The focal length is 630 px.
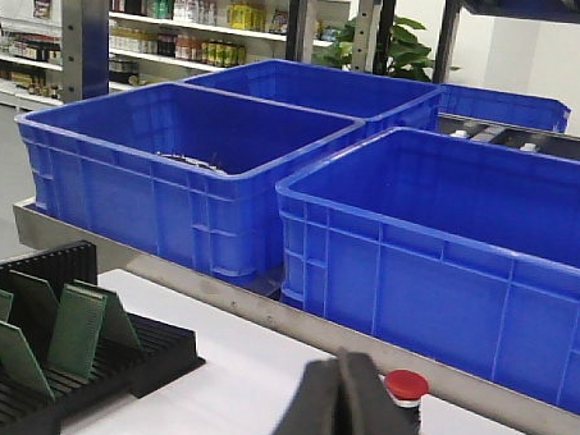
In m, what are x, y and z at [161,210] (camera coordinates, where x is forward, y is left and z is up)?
(0.834, 0.166, 0.009)

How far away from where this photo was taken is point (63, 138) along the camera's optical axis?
0.897 metres

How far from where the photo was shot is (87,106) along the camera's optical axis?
3.451 ft

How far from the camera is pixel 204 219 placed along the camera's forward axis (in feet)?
2.607

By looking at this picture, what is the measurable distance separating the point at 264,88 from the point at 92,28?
440 millimetres

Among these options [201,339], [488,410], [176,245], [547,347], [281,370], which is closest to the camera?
[547,347]

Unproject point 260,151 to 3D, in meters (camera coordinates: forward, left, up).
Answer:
(1.101, 0.051, 0.114)

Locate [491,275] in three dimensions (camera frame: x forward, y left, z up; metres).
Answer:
(0.588, -0.191, -0.055)

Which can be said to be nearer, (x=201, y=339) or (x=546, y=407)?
(x=546, y=407)

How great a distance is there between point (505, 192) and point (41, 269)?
597mm

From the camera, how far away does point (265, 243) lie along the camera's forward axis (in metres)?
0.823

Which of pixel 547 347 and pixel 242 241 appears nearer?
pixel 547 347

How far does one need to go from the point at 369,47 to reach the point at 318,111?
0.941 m

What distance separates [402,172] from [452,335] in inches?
14.06

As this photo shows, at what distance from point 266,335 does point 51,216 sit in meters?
0.431

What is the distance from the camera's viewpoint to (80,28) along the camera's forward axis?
1.048 meters

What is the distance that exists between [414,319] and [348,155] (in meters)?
0.259

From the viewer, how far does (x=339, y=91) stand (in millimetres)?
1336

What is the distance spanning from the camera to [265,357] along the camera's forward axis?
0.704 m

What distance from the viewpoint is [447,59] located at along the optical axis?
95.10 inches

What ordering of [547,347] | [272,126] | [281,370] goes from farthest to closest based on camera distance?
[272,126]
[281,370]
[547,347]

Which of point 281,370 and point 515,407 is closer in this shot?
point 515,407

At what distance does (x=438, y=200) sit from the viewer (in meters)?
0.930
